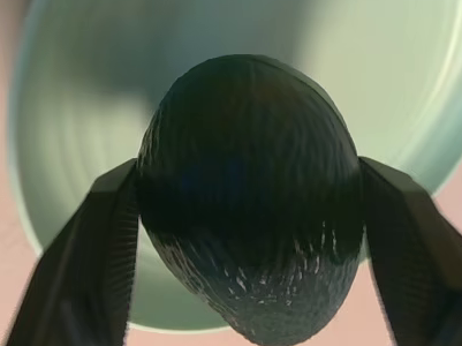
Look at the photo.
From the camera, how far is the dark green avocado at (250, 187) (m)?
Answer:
0.097 metres
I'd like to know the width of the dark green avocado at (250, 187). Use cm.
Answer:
6.3 centimetres
